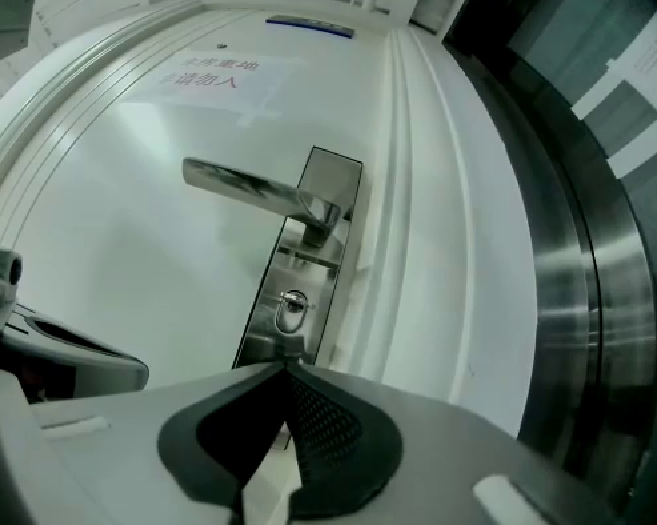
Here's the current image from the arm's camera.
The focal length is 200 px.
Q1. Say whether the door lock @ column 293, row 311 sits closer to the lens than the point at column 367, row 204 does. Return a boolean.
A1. True

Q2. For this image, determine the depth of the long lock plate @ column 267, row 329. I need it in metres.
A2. 0.163 m or so.

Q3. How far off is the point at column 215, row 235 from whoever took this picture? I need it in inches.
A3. It's 7.2 in away.

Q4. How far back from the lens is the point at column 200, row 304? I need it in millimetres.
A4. The camera is 163 mm from the point at column 200, row 304.

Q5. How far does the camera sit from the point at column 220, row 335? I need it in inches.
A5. The camera is 6.3 in from the point at column 220, row 335.

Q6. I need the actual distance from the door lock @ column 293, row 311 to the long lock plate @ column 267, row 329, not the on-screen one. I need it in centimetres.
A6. Looks like 2.9 cm.

